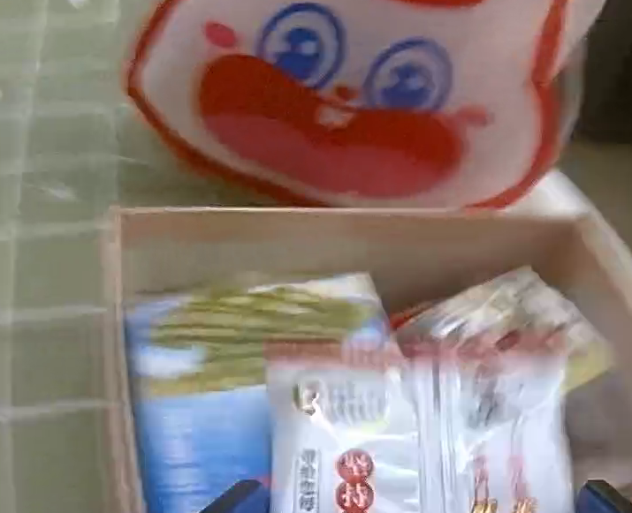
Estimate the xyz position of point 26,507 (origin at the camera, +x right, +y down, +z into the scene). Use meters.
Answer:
(-0.101, 0.081, 0.200)

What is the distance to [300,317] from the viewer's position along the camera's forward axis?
0.226 meters

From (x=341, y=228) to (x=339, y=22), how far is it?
90mm

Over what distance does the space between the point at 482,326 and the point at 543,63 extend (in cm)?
13.4

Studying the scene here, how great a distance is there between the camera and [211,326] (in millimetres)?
219

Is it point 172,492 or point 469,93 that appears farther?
point 469,93

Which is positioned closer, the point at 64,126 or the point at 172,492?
the point at 172,492

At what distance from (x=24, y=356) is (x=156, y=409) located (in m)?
0.086

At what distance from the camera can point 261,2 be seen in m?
0.263

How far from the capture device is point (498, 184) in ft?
1.030

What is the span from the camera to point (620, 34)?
189.9cm

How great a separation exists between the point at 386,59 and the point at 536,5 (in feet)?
0.232

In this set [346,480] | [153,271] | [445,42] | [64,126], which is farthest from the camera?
[64,126]

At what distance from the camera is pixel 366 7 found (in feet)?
0.856

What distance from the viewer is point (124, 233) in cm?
21.5

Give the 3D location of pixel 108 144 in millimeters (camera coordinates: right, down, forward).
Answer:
(-112, -61, 341)

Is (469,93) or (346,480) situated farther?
(469,93)

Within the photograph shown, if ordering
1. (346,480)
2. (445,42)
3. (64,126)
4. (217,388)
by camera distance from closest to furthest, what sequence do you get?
(346,480), (217,388), (445,42), (64,126)

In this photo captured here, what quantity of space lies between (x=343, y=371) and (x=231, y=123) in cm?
15.1

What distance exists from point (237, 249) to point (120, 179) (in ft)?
0.393

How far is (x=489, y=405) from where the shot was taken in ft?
0.598

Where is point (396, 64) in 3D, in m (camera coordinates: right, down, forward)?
(0.032, -0.083, 0.275)

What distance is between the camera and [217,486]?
6.81 inches
